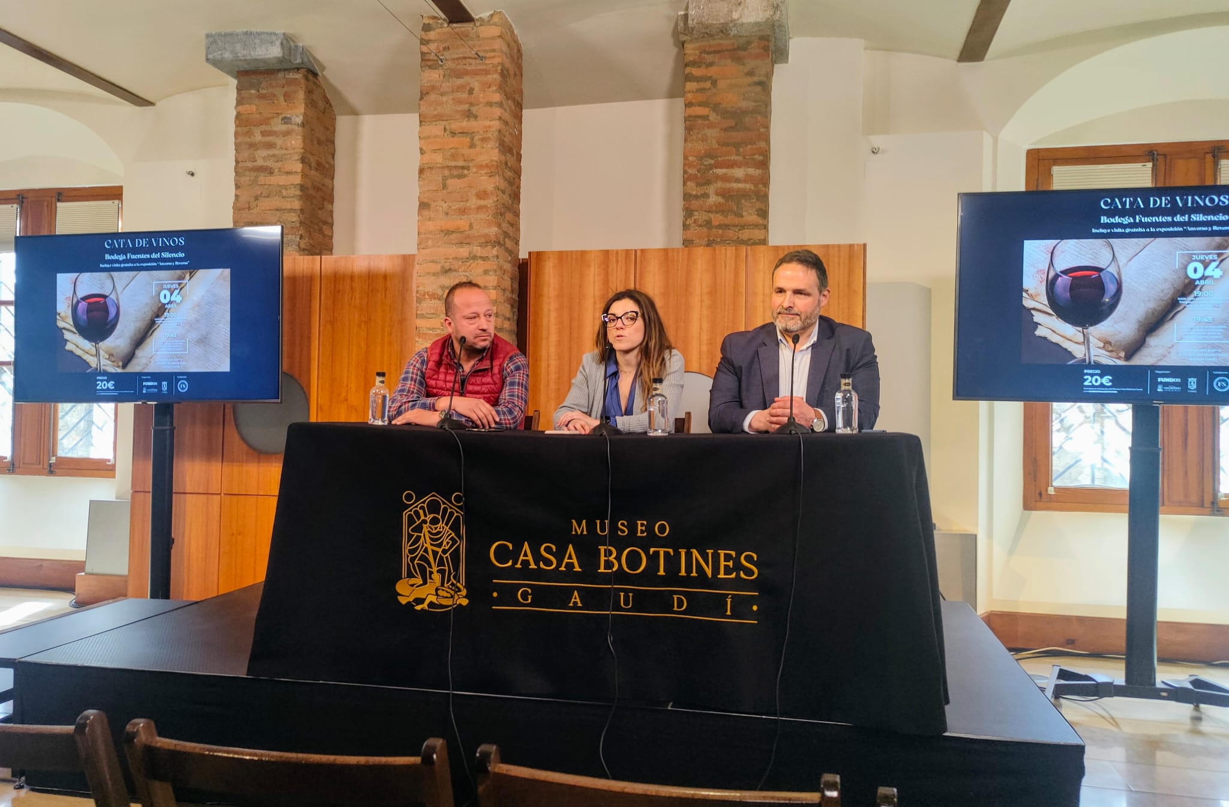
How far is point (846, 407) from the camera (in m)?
2.05
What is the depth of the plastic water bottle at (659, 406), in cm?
204.1
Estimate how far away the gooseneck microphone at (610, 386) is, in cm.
191.2
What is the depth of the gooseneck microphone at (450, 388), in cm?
200.3
